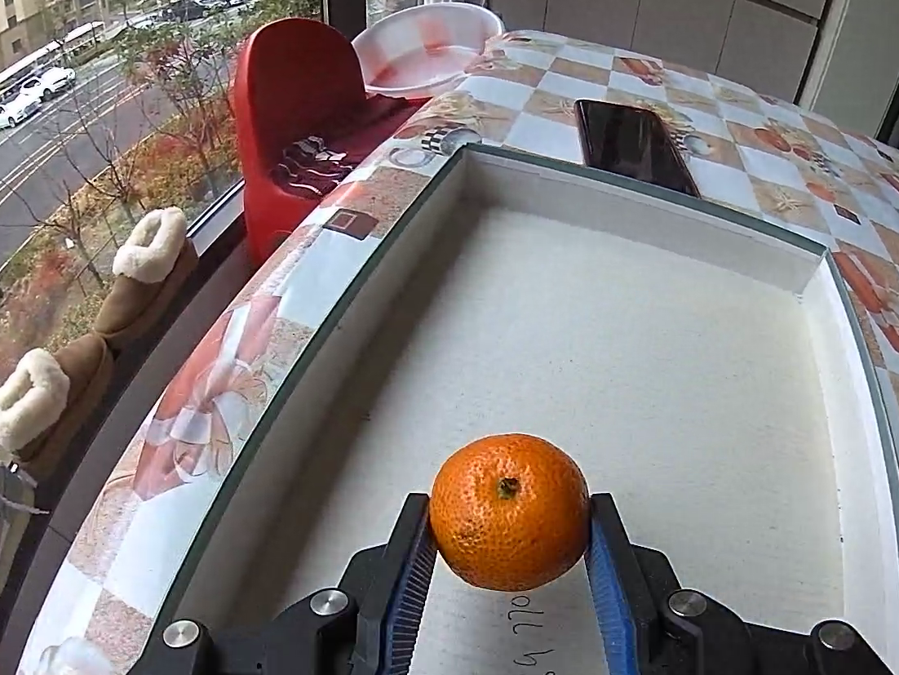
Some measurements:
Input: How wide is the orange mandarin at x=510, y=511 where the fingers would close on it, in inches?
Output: 1.4 inches.
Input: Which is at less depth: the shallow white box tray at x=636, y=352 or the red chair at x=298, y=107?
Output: The shallow white box tray.
